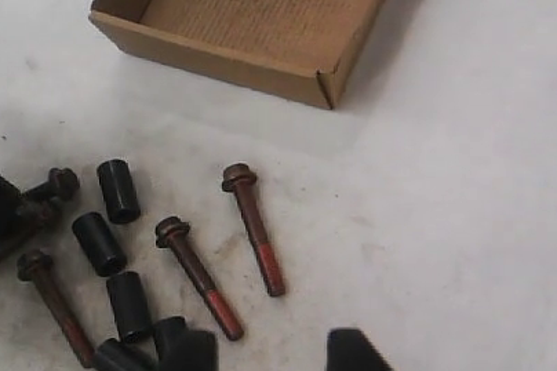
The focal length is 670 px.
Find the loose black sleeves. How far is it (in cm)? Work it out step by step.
Pixel: (117, 188)
Edges: (110, 161), (126, 222)
Size in the image = √((126 − 110)² + (222 − 161)²) = 63 px
Physical size ≈ 3.6 cm
Distance = focal length × physical size ÷ size in the image = 670 × 3.6 ÷ 63 = 38.3 cm
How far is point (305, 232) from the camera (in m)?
0.358
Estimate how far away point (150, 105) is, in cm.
41.4
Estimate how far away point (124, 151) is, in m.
0.406
